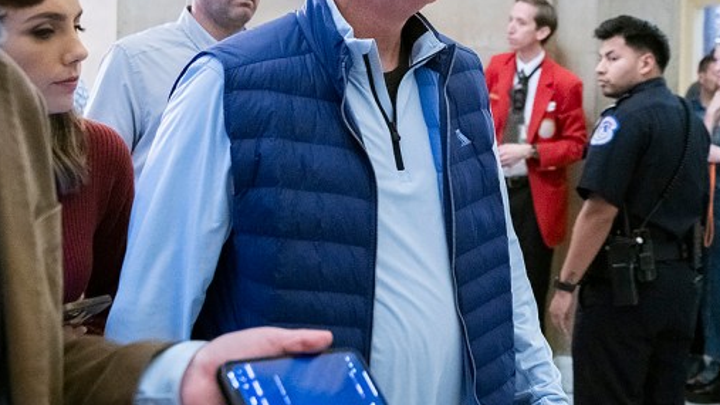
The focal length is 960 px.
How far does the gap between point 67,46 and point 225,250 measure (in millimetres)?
555

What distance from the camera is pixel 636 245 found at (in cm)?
305

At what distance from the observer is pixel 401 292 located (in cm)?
161

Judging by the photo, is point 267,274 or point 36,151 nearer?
point 36,151

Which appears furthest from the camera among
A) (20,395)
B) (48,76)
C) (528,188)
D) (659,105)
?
(528,188)

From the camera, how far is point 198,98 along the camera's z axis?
160cm

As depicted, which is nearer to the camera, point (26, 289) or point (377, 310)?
point (26, 289)

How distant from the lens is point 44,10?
1.81 meters

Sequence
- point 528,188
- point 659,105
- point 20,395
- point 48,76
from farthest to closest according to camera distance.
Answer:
point 528,188, point 659,105, point 48,76, point 20,395

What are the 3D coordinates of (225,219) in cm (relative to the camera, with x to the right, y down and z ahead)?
(-22, 3, 160)

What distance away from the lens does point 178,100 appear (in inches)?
64.7

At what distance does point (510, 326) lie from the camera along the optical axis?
1.78 m

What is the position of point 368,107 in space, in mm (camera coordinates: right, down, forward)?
(15, -165, 1658)

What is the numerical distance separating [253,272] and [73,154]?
0.49 metres

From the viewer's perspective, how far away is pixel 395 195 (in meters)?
1.63

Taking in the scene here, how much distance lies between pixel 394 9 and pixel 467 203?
0.37m

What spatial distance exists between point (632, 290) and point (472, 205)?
1479 millimetres

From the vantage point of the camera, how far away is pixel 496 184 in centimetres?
181

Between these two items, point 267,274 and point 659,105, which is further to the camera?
point 659,105

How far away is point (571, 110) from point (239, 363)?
12.9ft

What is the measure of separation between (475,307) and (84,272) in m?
0.75

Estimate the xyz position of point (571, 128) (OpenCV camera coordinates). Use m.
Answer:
(1.04, -0.36, 4.68)

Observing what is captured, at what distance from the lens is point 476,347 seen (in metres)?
1.66
